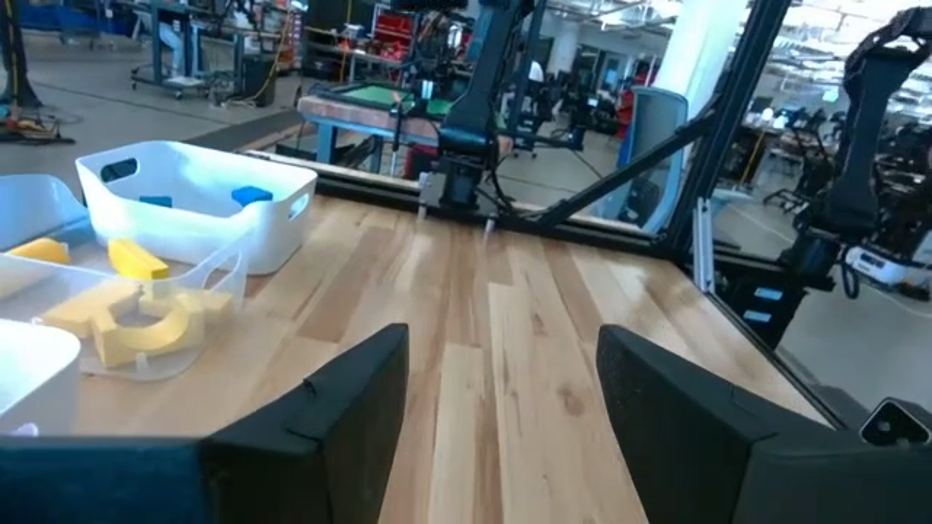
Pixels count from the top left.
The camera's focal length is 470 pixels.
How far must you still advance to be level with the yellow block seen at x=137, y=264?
Moving straight along its axis, the tool tip reaches the level of the yellow block seen at x=137, y=264 after 25.1 cm.
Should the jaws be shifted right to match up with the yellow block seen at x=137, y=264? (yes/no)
No
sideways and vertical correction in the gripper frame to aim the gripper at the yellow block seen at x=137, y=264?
To center the yellow block seen at x=137, y=264 on the tool axis, the gripper moves 27.3 cm to the left and 6.9 cm down.
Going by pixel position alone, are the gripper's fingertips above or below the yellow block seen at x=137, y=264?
In the photo, the gripper's fingertips are below the yellow block seen at x=137, y=264.
